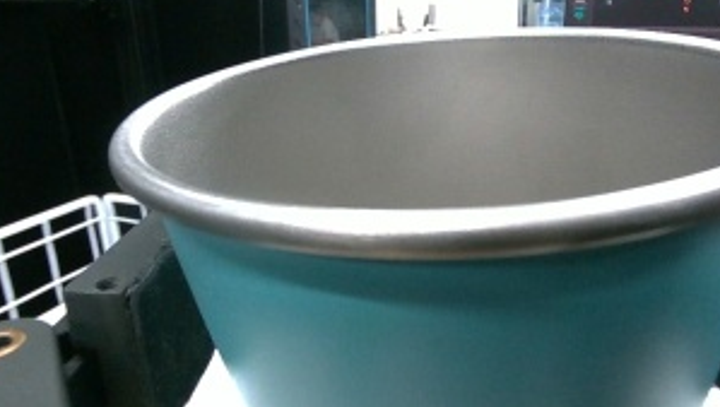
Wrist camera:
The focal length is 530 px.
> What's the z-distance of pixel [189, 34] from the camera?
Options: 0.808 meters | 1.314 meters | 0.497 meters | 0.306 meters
1.314 meters
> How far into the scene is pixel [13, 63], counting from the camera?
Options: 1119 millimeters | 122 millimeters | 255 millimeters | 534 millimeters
1119 millimeters
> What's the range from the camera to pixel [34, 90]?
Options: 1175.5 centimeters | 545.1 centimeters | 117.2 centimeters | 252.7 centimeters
117.2 centimeters
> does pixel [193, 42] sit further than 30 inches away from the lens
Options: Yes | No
Yes
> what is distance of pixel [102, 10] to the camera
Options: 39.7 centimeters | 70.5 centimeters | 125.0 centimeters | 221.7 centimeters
125.0 centimeters
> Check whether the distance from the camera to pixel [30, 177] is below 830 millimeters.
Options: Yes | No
No
